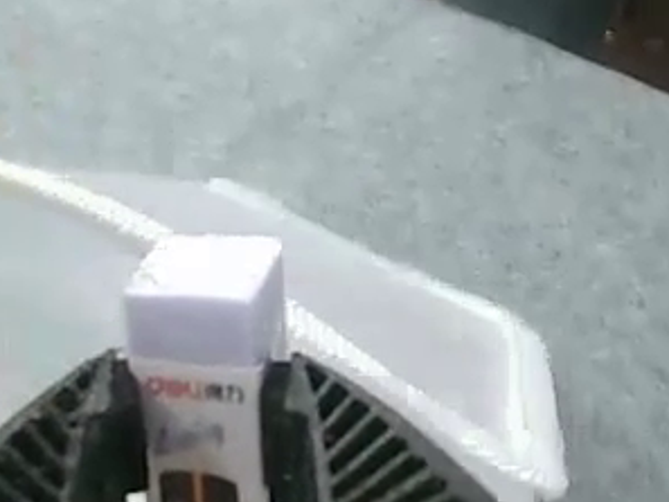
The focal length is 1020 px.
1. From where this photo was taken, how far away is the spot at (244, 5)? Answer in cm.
About 57.0 centimetres.
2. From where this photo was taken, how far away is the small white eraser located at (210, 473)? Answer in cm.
About 13.6 centimetres.
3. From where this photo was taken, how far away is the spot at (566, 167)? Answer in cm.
About 49.0 centimetres.
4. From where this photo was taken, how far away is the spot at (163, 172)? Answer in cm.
About 47.1 centimetres.
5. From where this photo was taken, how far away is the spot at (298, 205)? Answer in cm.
About 46.2 centimetres.
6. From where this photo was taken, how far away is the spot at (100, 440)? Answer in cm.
About 11.6 centimetres.
